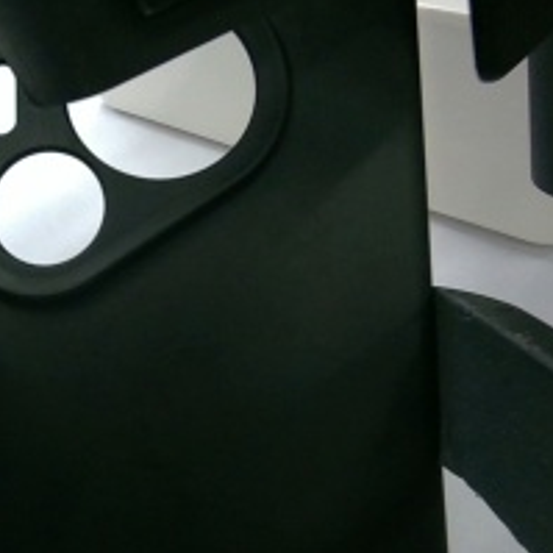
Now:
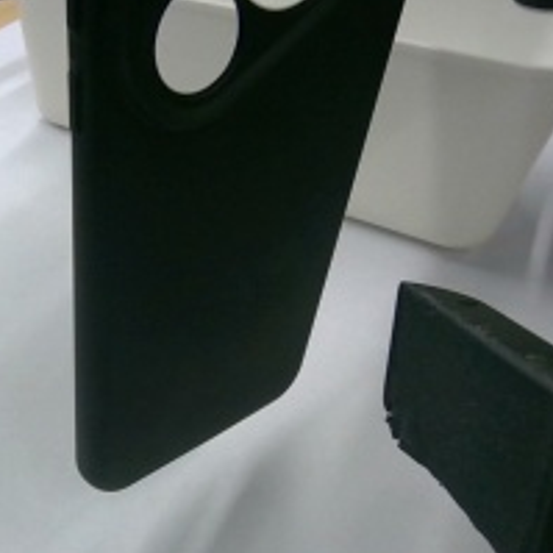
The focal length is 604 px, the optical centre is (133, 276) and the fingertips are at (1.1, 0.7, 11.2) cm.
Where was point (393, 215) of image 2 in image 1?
[476, 210]
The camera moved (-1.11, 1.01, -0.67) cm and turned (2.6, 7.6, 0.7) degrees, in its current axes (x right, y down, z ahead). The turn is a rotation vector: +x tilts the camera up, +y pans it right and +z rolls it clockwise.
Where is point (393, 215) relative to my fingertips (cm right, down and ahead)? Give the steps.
Same point in image 1: (476, 210)
Lens distortion: small, but the point shifts too little to triangulate reliably
Depth ≈ 28.6 cm
Right of the camera = (x - centre x) × depth / focal length = (393 - 133) × 28.6 / 604 = 12.3 cm
Down from the camera = (y - centre y) × depth / focal length = (215 - 276) × 28.6 / 604 = -2.9 cm
From the fingertips = (right, down, depth) - fingertips = (12.3, -2.9, 28.6) - (1.1, 0.7, 11.2) = (11.2, -3.6, 17.4) cm
Between the fingers? no
